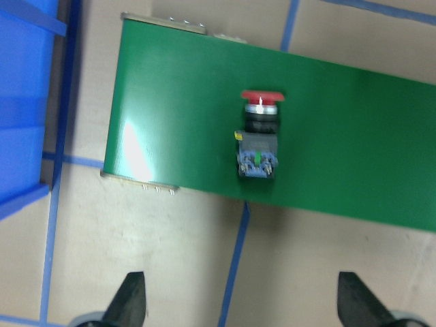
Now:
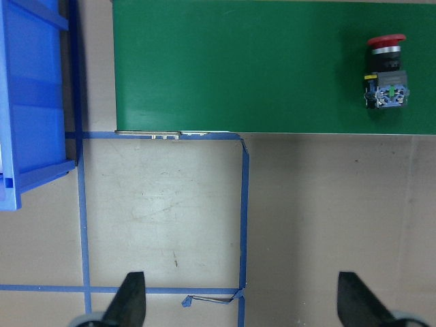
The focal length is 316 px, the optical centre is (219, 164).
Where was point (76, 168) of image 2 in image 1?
[50, 194]
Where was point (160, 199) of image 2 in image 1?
[141, 243]
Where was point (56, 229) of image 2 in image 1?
[17, 257]
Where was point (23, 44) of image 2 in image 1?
[3, 56]
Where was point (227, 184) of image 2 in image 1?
[219, 240]
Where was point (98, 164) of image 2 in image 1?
[76, 193]
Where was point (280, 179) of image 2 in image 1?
[278, 243]
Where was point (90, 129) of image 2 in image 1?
[74, 153]
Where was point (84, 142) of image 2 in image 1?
[64, 166]
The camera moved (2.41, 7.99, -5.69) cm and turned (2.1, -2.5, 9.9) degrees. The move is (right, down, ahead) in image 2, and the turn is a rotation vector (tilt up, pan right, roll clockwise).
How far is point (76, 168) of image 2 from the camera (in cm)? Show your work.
Match in image 1: (50, 194)
Lens distortion: small
With the camera's turn undone = (50, 194) rotated by (-2.1, 2.5, -9.9) degrees = (75, 232)
Shift in y = 232 - 168 = 64 px
Pixels from centre = 232 - 164 = 68 px
Depth = (focal length · move down - pixels from centre · move ahead) / shift = (316 · 7.99 - 68 · (-5.69)) / 64 = (2524.84 - (-386.92)) / 64 = 2911.76 / 64 = 45.5 cm
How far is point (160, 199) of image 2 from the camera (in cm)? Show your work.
Match in image 1: (141, 243)
Lens distortion: small
With the camera's turn undone = (141, 243) rotated by (-2.1, 2.5, -9.9) degrees = (170, 266)
Shift in y = 266 - 199 = 67 px
Pixels from centre = 266 - 164 = 102 px
Depth = (focal length · move down - pixels from centre · move ahead) / shift = (316 · 7.99 - 102 · (-5.69)) / 67 = (2524.84 - (-580.38)) / 67 = 3105.22 / 67 = 46.3 cm
